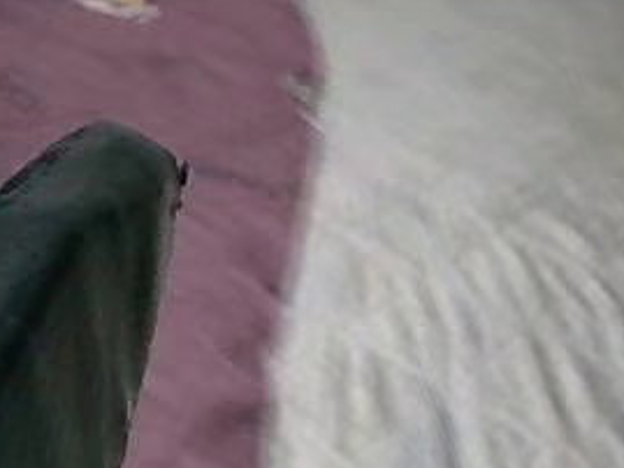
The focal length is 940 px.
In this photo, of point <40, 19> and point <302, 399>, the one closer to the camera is point <302, 399>.
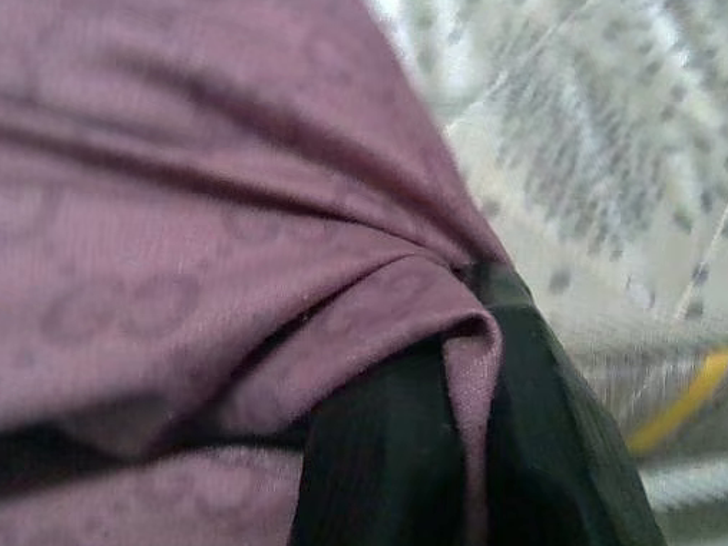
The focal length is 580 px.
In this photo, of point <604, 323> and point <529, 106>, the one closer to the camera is point <604, 323>.
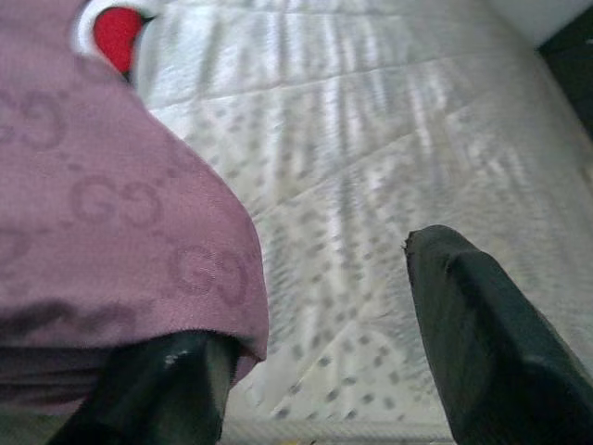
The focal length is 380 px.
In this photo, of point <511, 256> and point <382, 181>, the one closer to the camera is point <382, 181>.
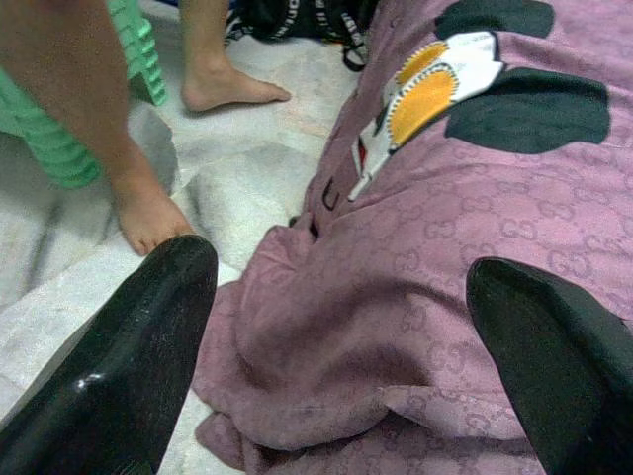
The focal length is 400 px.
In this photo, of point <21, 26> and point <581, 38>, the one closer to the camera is point <581, 38>.
